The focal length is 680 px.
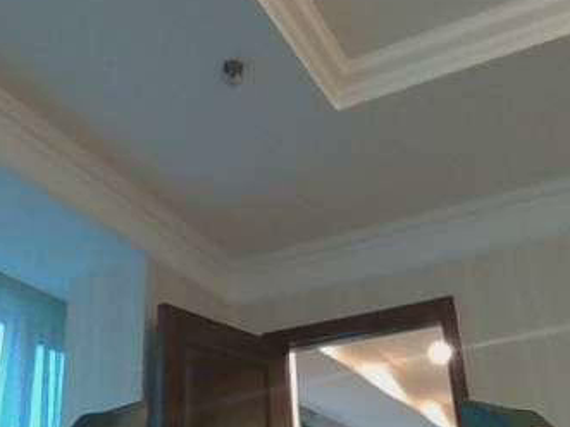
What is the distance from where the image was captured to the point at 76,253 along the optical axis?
2.71 m

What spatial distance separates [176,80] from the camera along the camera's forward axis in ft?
7.18

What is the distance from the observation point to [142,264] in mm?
2757

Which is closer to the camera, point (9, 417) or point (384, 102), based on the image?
point (384, 102)

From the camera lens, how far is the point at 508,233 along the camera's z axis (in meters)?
2.86

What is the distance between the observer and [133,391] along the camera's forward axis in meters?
2.49

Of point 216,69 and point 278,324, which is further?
point 278,324

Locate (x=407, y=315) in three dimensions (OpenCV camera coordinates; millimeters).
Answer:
(525, 441, 2900)

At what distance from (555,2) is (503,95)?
1.089 feet

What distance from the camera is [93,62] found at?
82.57 inches

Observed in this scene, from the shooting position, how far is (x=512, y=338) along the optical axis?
2696mm

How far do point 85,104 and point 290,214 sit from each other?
1061 millimetres

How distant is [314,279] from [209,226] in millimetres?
560

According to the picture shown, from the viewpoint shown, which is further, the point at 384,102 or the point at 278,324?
the point at 278,324

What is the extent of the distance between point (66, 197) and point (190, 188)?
542mm

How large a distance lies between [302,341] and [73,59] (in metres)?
1.62

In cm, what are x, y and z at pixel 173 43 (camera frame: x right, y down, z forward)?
(-33.2, -50.2, 204.1)

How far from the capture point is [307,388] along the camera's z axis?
3.27 m

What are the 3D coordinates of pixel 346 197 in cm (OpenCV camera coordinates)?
(26.2, -6.7, 288.6)

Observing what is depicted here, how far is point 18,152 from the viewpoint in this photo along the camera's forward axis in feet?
7.28

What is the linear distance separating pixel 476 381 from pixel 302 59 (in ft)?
4.82
